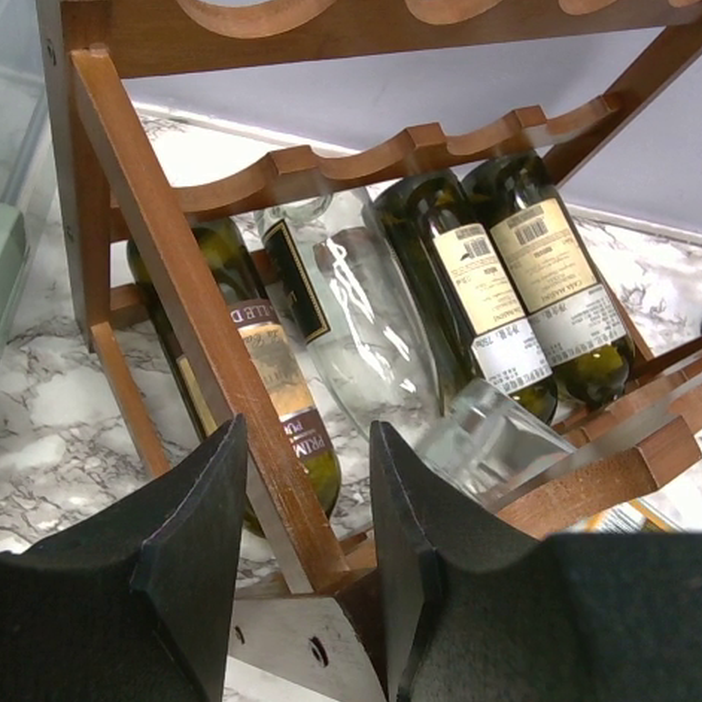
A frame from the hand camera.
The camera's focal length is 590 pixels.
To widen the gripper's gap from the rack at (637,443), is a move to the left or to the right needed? left
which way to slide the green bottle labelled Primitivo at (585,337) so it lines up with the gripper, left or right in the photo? left
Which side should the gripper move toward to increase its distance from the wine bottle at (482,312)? left
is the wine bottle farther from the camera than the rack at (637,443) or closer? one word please farther
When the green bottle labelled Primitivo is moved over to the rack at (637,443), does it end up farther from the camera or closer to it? closer
